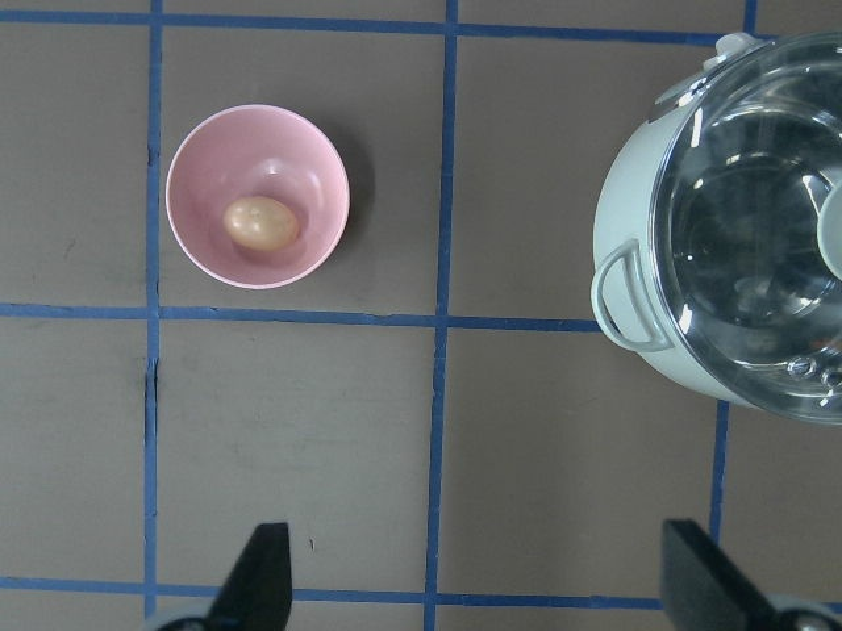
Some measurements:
Suppose the pink bowl @ column 250, row 150 gets the label 'larger item' and the egg @ column 261, row 224 gets 'smaller item'. Is that labeling mistaken?
=> no
If an object at the centre and the pot @ column 717, row 226 were listed from left to right, would the pot @ column 717, row 226 be listed before or after the centre object?
=> after
If held right in front of the wrist camera, which would block less of the view, the egg @ column 261, row 224 or the pink bowl @ column 250, row 150?
=> the egg
